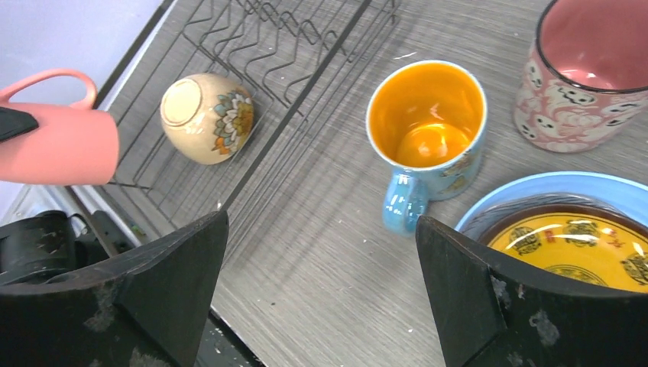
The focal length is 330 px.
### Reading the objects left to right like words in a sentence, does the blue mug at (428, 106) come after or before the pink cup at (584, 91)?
before

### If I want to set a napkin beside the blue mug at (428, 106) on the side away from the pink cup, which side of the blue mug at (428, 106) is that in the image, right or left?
left

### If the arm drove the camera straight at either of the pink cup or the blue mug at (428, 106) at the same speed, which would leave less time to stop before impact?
the pink cup

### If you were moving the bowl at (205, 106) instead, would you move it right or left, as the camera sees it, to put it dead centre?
right

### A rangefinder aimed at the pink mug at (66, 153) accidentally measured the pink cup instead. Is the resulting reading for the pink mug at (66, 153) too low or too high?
too low

